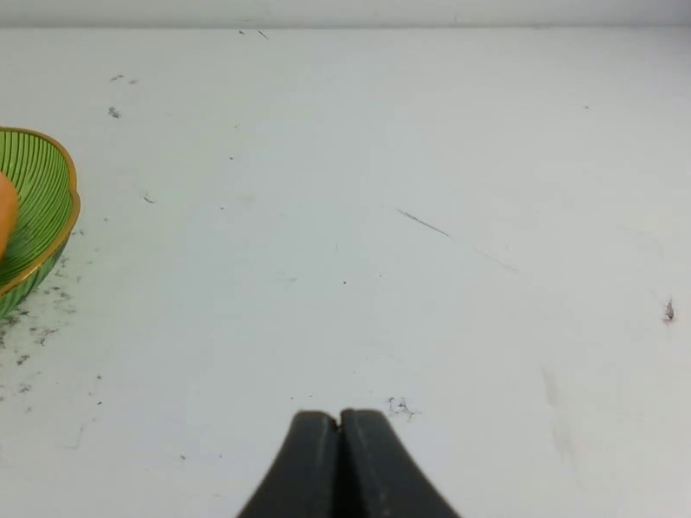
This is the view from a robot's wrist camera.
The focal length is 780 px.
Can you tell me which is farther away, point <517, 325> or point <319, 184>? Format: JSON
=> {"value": "point <319, 184>"}
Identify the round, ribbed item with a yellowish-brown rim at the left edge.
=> It looks like a green bowl or dish, only partly in view.
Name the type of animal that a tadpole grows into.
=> A tadpole grows into a frog or a toad.
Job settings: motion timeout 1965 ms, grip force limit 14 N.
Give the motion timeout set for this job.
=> 1965 ms
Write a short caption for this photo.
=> Scuffed white tabletop seen from a gripper
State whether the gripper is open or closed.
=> The gripper looks closed, with its two dark fingers together at the tips.
